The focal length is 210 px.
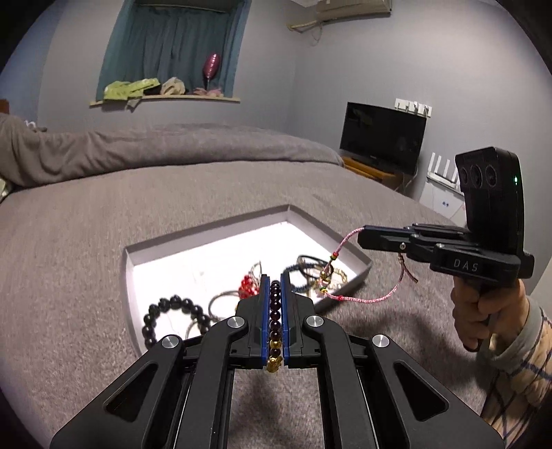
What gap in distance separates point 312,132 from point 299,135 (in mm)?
204

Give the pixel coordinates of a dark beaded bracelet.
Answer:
[275,311]

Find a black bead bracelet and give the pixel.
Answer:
[173, 306]

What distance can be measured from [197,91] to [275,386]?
107.55 inches

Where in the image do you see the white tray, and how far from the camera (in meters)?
[214, 238], 0.322 meters

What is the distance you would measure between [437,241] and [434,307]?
7.84 inches

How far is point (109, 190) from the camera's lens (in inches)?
17.65

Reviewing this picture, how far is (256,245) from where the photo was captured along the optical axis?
33.2 centimetres

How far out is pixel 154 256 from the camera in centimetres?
26.8

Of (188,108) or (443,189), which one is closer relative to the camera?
(443,189)

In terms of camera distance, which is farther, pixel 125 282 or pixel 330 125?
pixel 330 125

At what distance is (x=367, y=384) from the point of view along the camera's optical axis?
0.057 meters

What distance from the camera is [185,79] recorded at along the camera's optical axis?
198.8 centimetres

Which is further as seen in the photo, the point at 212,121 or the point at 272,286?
the point at 212,121

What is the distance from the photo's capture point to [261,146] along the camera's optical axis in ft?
2.776

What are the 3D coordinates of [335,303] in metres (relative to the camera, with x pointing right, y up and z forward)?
(0.072, -0.091, 0.241)

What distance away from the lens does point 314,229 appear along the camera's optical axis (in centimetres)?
35.4

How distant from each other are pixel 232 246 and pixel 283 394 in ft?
0.743

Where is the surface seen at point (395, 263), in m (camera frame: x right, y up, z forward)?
(0.214, -0.062, 0.335)

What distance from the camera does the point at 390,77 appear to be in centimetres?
128.5

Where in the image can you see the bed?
(86, 242)
